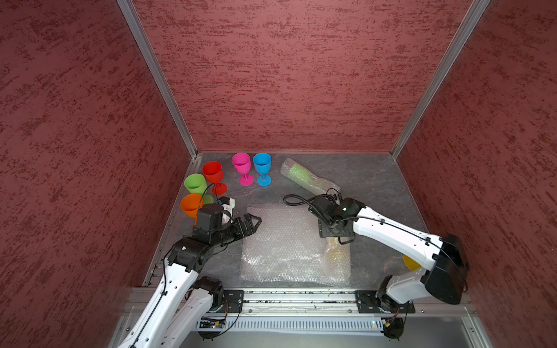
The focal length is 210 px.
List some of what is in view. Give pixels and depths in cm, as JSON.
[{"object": "pink glass in bubble wrap", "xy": [242, 162], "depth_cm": 99.1}, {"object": "red wine glass", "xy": [213, 172], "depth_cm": 92.6}, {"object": "blue glass in bubble wrap", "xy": [262, 161], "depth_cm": 99.7}, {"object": "aluminium front rail", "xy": [274, 301], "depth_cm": 77.3}, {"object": "white perforated cable duct", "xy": [372, 323], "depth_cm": 72.0}]
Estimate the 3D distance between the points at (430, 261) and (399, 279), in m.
0.225
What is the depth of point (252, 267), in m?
0.803
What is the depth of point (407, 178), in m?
1.160
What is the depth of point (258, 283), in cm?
80.1
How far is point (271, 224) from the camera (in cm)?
92.1
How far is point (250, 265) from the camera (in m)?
0.810
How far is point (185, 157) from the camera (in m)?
1.193
